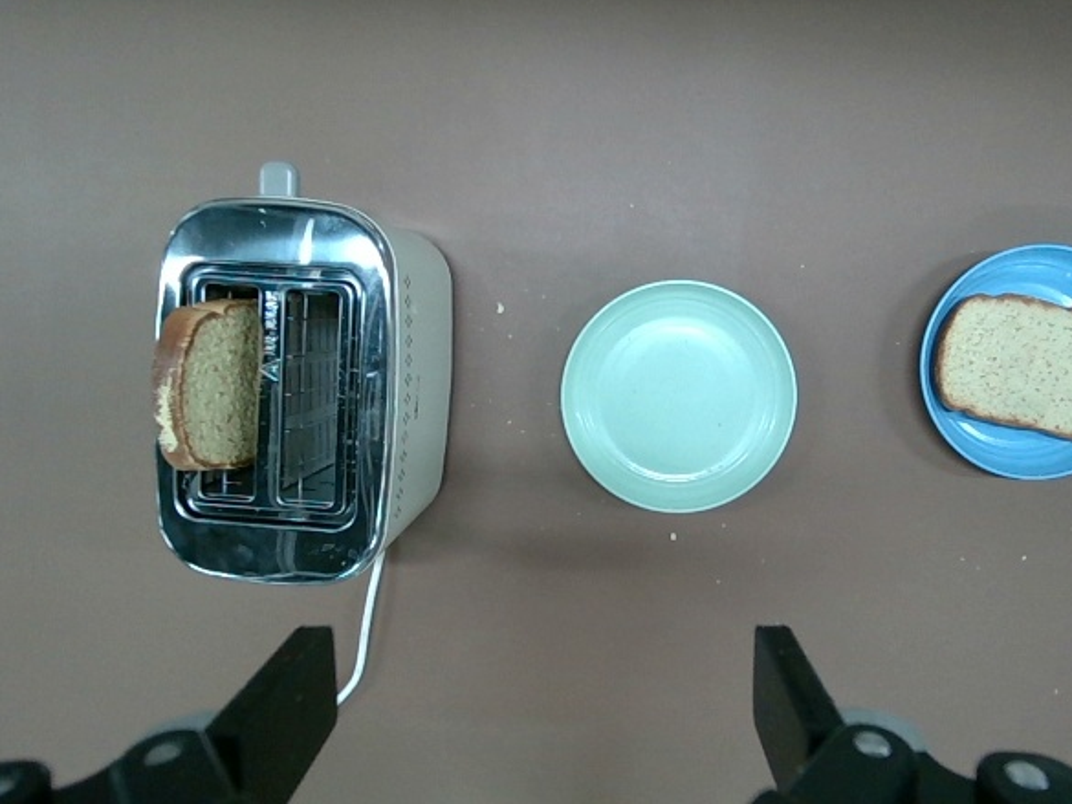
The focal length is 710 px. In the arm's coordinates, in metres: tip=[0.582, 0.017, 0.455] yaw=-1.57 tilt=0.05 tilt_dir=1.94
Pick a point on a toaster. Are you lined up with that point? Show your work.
Toaster: pixel (352, 295)
Spot straight below the gripper: (604, 389)
Offset right in the image: about -0.151 m
Offset up in the image: about 0.083 m
Image right, in the arm's axes = (cos(yaw), sin(yaw)) = (cos(-1.57), sin(-1.57)) = (0.001, -1.000)
Image up, in the arm's axes = (-sin(yaw), cos(yaw)) = (1.000, 0.001)
Move = offset right * image right + offset up * image up = -0.151 * (0.001, -1.000) + 0.083 * (1.000, 0.001) = (0.083, 0.151) m
New position = tip + move = (0.582, 0.017) + (0.083, 0.151) = (0.665, 0.168) m
Length of the move = sqrt(0.083^2 + 0.151^2) = 0.172 m
Lined up (within 0.02 m)? 0.172 >= 0.02, so no
